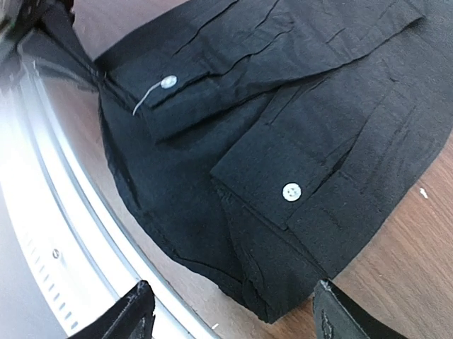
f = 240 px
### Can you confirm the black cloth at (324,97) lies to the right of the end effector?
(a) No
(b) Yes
(b) Yes

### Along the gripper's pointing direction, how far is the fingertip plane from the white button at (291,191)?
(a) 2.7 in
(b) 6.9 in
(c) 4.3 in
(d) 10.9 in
(a) 2.7 in

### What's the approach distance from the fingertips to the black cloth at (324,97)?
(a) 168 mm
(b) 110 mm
(b) 110 mm

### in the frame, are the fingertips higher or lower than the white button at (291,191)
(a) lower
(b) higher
(a) lower

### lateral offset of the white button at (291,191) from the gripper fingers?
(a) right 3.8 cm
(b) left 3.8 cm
(a) right 3.8 cm

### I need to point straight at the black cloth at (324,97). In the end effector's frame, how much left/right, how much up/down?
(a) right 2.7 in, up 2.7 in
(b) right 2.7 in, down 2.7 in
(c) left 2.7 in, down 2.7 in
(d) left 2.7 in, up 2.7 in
(a) right 2.7 in, up 2.7 in

